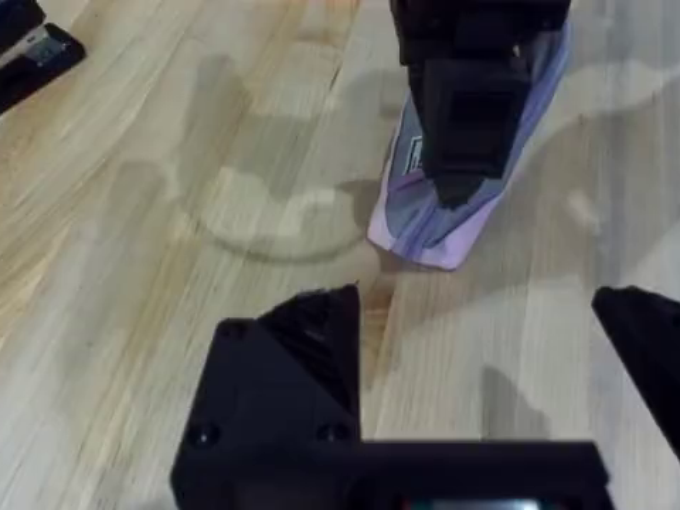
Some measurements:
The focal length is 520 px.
**Looking at this photo, what's the depth of point [88, 376]?
[A] 32 centimetres
[B] 17 centimetres**
[A] 32 centimetres

**Estimate the camera's range to point [369, 217].
[A] 25 centimetres
[B] 17 centimetres
[C] 38 centimetres**
[C] 38 centimetres

**If I'm looking through this camera, how far away is point [354, 78]?
[A] 73 centimetres
[B] 16 centimetres
[C] 26 centimetres
[D] 44 centimetres**
[D] 44 centimetres

**For this photo, is point [251, 241] or point [427, 26] closer to the camera?
[A] point [251, 241]
[B] point [427, 26]**
[B] point [427, 26]

